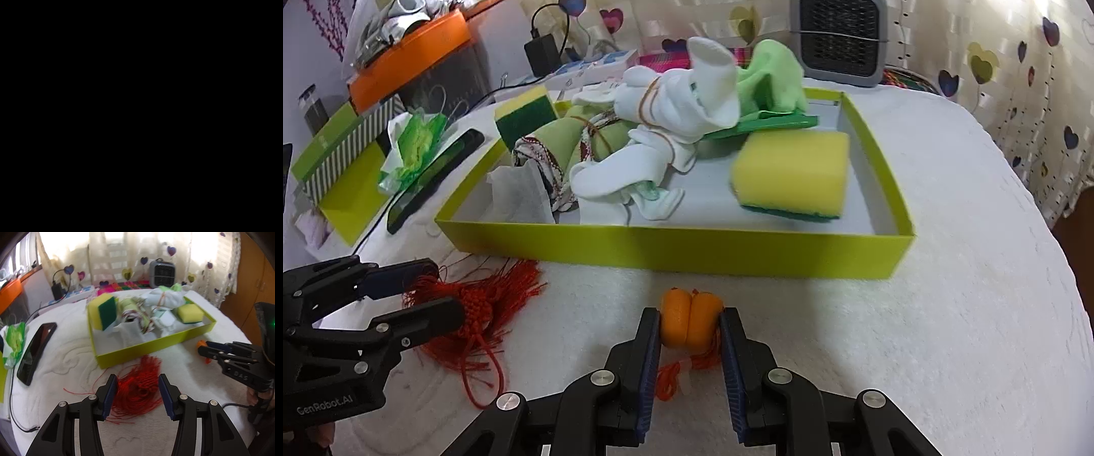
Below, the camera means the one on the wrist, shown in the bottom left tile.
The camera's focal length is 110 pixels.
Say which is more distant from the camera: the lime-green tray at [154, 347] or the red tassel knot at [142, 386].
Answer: The lime-green tray is further.
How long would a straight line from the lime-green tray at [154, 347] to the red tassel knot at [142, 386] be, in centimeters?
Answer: Roughly 6.6 cm.
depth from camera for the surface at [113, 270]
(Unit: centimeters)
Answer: Its depth is about 38.1 cm.
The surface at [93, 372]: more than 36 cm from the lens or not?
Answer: no
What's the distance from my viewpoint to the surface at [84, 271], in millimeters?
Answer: Roughly 332 mm.
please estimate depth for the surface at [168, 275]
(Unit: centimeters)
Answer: It's roughly 35.2 cm from the lens.
